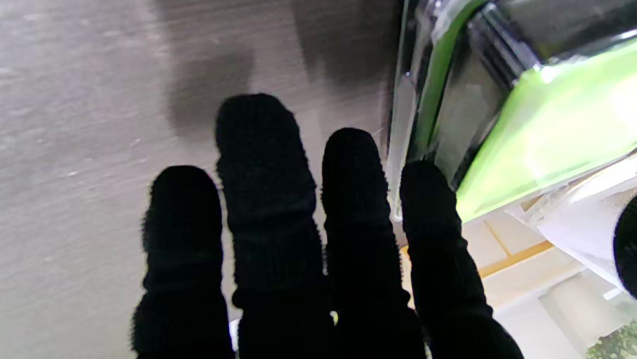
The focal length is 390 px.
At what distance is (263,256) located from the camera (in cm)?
9.7

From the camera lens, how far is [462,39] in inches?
3.95

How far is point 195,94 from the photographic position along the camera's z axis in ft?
0.41

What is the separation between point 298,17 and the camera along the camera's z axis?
11.4cm

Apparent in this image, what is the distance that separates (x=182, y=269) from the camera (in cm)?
10.4

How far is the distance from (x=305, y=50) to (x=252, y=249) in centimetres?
6.7

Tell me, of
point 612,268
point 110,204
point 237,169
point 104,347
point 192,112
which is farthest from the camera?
point 612,268

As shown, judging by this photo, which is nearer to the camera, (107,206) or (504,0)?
(504,0)

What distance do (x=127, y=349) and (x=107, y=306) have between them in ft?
0.42

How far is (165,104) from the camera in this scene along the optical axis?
12.5 cm

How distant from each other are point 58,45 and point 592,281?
526 mm

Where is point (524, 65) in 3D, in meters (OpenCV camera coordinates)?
(0.048, -0.027, 0.086)

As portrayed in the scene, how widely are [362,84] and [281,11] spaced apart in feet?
0.17

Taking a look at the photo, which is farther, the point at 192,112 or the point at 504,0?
the point at 192,112

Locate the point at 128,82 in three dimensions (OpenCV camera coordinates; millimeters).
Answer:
(-52, -27, 113)

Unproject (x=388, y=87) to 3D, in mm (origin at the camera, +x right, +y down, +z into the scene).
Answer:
(30, -39, 164)

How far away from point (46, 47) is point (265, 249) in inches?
2.69

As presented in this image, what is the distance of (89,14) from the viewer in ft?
0.30

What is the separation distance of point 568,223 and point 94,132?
1.674 ft

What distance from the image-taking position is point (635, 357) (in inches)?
14.62

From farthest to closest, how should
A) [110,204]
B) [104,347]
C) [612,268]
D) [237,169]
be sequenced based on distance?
[612,268], [104,347], [110,204], [237,169]

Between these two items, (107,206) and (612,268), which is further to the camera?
(612,268)

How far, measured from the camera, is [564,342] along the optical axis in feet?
1.30
